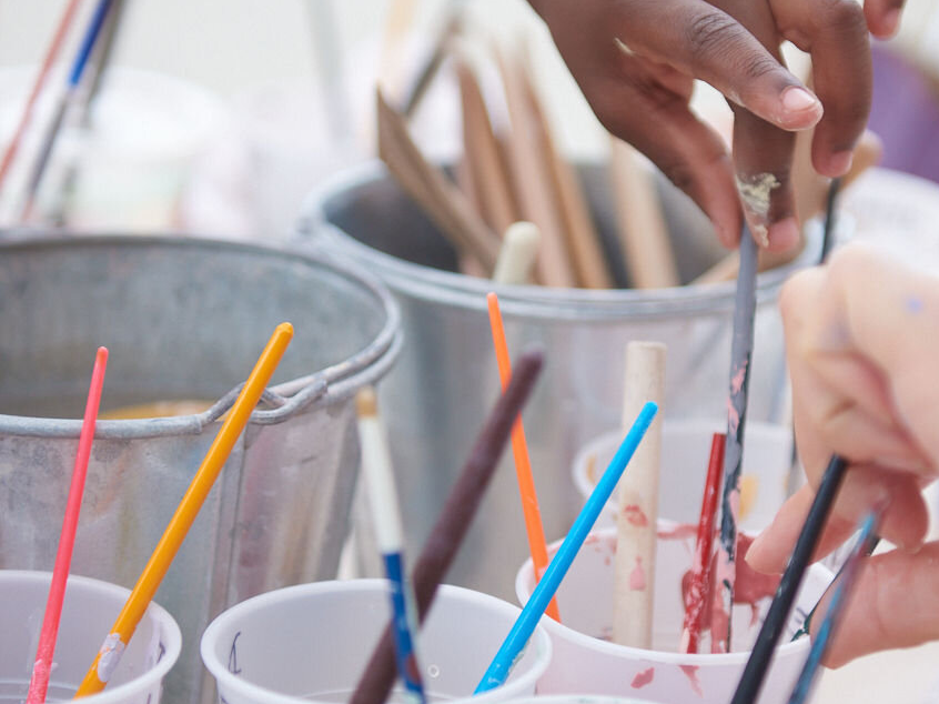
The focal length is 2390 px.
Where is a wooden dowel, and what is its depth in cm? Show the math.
Pixel: (568, 197)
Edges: (522, 48), (601, 290)
Apparent span = √((601 − 522)² + (290 − 48)²) = 255 px
Physical span ≈ 8.1 cm
Distance from the camera = focal length × physical span / apparent span = 2390 × 8.1 / 255 = 75.9 cm
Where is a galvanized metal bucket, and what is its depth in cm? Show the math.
Pixel: (548, 323)
Edges: (303, 243), (778, 368)
Apparent span = √((778 − 303)² + (368 − 243)²) = 491 px
Physical span ≈ 14.0 cm
Distance from the camera = focal length × physical span / apparent span = 2390 × 14.0 / 491 = 68.1 cm
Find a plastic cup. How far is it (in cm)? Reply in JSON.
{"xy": [323, 677], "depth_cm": 55.5}
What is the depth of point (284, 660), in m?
0.55
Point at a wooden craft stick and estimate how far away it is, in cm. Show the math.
Pixel: (637, 503)
Edges: (634, 646), (647, 343)
Apparent span = √((647 − 634)² + (646 − 343)²) = 303 px
Physical span ≈ 7.2 cm
Distance from the camera = focal length × physical span / apparent span = 2390 × 7.2 / 303 = 56.8 cm
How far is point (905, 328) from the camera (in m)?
0.48
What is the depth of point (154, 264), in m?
0.66
